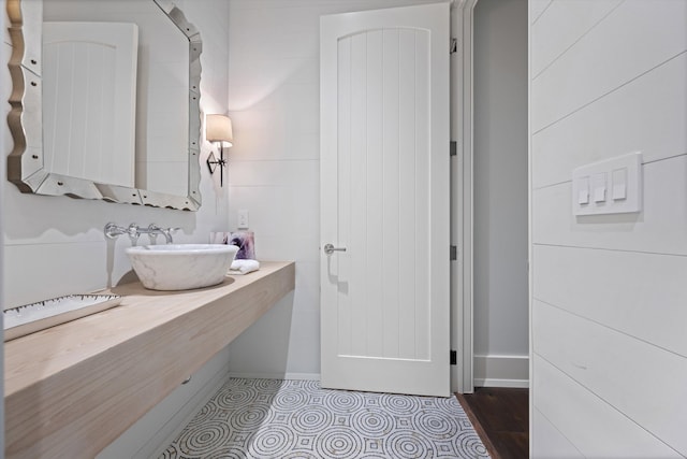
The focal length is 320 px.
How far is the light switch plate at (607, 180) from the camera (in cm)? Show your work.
Edge pixels: (572, 184), (642, 184)
True size ≈ 13.9 cm
Size in pixels = 642 − 572 = 70 px
Depth = focal length × true size / size in pixels = 320 × 13.9 / 70 = 63.5 cm
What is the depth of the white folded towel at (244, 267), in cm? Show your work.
Edge pixels: (230, 267), (259, 267)
True size ≈ 14.9 cm
Size in pixels = 259 − 230 = 29 px
Depth = focal length × true size / size in pixels = 320 × 14.9 / 29 = 164.4 cm
